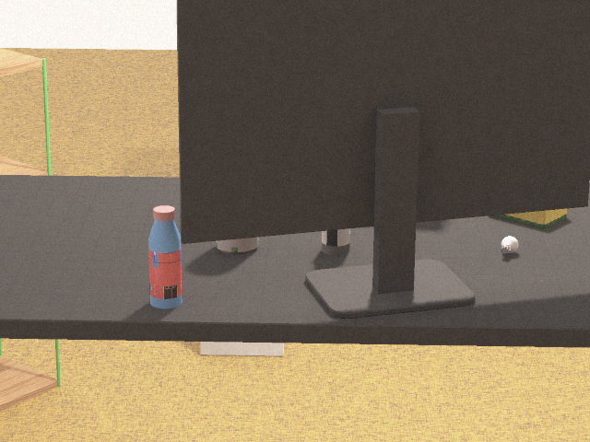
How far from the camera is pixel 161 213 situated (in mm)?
2307

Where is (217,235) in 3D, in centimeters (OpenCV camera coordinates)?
(-10.9, 2.0, 230.8)

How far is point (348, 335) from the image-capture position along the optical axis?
2304 mm

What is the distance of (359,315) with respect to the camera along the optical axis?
91.31 inches

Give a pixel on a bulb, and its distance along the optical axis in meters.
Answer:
(509,245), 2.546 meters

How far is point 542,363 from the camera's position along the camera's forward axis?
406.6 centimetres

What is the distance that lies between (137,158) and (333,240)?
10.215 ft

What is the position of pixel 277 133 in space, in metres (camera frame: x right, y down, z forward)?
(-0.025, -0.121, 2.281)

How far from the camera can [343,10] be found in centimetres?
224.8

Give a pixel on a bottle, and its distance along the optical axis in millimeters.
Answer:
[165,260], 2323 millimeters

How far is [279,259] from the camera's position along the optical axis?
2534 mm

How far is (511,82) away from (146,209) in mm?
703

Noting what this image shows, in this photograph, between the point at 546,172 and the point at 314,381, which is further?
the point at 314,381

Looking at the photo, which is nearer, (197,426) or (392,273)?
(392,273)

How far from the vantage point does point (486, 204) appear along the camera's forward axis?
2.409 meters

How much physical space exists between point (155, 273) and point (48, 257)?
271 millimetres

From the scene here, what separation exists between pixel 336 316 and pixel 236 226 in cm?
18.9

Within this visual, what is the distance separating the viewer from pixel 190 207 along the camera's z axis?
2283 millimetres

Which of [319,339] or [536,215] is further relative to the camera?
[536,215]
